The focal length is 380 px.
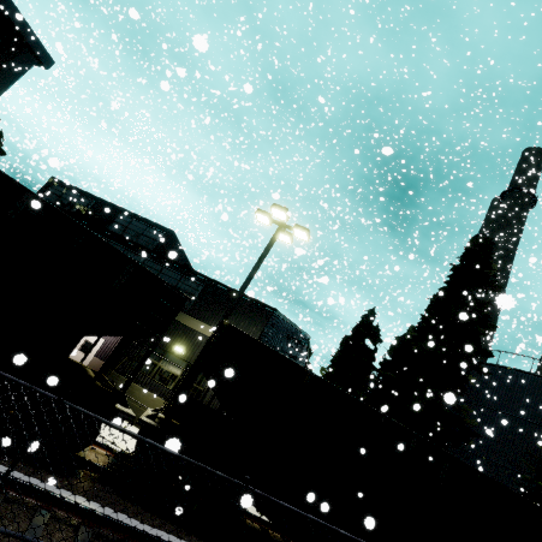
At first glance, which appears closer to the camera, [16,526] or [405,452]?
[16,526]

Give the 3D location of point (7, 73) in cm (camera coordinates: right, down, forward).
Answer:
(-1575, -1181, 2522)

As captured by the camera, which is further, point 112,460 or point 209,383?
point 112,460

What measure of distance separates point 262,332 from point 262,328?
9.1 inches

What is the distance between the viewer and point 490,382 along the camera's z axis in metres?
24.6

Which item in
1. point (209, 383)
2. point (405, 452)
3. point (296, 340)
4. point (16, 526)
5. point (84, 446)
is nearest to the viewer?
point (16, 526)

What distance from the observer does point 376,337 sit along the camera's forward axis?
64.0 ft

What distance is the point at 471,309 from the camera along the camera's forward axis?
22.7 metres

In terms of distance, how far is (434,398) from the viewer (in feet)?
70.4

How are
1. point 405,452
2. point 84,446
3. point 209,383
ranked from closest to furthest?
point 209,383 < point 84,446 < point 405,452

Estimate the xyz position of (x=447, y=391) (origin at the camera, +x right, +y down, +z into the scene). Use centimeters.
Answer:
(1021, 698, 2112)

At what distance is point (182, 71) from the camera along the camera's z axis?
7.31 meters

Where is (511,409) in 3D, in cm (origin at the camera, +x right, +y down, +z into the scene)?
(1533, 886, 2294)

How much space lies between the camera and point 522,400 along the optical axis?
75.1 ft

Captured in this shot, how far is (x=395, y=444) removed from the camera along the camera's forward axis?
10.1 meters

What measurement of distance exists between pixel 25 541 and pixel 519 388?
27.6m

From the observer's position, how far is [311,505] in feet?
30.3

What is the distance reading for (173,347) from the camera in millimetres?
19199

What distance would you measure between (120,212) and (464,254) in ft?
76.5

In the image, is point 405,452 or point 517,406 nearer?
point 405,452

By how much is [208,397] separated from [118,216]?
15328 mm

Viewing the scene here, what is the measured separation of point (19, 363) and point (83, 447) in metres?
3.93

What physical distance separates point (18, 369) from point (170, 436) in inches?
134
